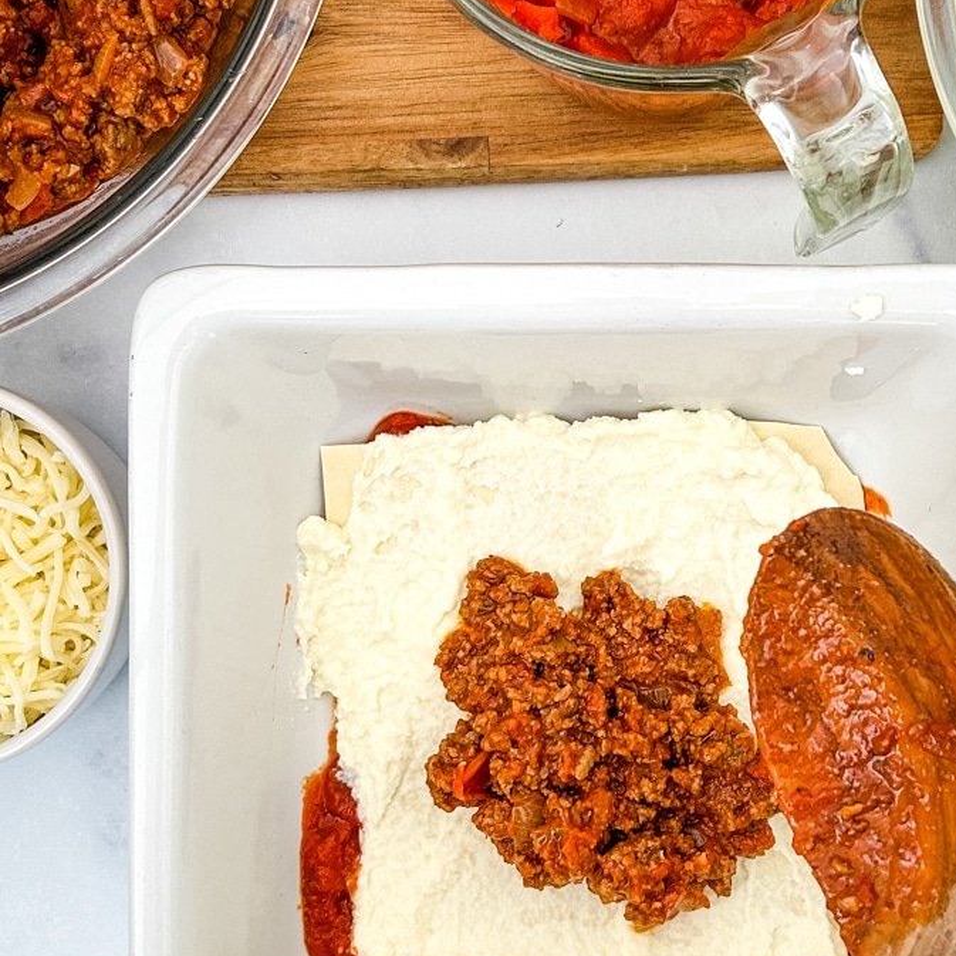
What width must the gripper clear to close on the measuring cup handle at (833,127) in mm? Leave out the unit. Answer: 31
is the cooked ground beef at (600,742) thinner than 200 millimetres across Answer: yes
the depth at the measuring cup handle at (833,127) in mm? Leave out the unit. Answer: 537
